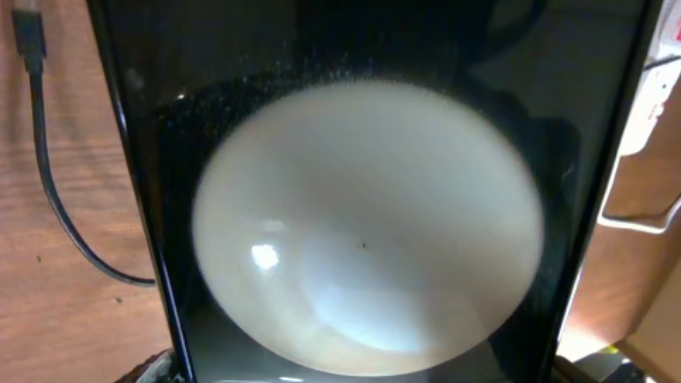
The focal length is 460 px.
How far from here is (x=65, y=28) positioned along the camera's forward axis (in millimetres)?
217

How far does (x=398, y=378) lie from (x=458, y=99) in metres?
0.056

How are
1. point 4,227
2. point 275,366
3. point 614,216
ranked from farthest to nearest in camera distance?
point 614,216, point 4,227, point 275,366

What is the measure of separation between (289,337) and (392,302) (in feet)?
0.066

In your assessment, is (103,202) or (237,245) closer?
(237,245)

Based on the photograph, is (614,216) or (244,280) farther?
(614,216)

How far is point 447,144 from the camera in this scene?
0.227 feet

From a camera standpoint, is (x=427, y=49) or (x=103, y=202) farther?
(x=103, y=202)

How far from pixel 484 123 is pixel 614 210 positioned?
0.573 meters

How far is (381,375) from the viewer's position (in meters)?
0.089

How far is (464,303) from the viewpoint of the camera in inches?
3.16

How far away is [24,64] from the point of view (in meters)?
0.213

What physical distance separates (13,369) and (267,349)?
0.892 ft

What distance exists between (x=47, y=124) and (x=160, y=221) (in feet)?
0.633

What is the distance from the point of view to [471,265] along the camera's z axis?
3.03 inches

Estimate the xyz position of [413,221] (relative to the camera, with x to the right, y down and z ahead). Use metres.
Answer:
(0.012, 0.005, 0.074)

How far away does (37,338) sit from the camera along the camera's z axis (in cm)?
27.5

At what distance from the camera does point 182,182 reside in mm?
74

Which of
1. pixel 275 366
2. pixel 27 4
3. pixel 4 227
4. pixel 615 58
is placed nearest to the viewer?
pixel 615 58

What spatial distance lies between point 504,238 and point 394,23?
0.038 meters

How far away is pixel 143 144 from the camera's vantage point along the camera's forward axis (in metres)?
0.071

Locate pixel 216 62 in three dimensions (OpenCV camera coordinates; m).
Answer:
(-0.017, -0.018, 0.067)

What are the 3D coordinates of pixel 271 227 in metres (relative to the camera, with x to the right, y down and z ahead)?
(-0.011, 0.006, 0.075)
